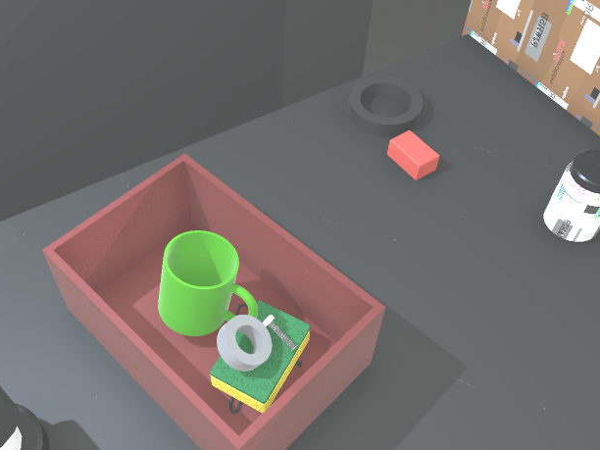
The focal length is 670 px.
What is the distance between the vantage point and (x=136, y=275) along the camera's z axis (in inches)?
32.04

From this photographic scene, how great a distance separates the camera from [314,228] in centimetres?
87.5

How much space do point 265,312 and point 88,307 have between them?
7.58 inches

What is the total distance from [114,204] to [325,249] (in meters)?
0.273

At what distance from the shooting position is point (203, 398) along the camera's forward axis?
72.0 centimetres

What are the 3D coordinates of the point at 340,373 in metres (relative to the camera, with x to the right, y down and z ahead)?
(0.041, 0.149, 0.682)

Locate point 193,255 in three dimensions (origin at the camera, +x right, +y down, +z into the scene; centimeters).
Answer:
(-12.0, 3.5, 75.4)

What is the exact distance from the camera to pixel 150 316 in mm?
780

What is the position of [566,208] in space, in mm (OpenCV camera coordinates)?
(322, -20, 841)

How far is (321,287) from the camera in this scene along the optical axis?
0.719 meters

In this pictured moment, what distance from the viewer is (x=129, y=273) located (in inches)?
32.13

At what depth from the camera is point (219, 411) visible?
2.335 feet

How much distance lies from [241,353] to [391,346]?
0.189 meters

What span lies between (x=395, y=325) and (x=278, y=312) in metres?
0.142

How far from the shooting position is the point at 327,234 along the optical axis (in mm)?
870

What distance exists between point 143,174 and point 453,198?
0.424m

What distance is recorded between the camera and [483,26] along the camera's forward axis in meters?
1.108

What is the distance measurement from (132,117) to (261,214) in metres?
0.596
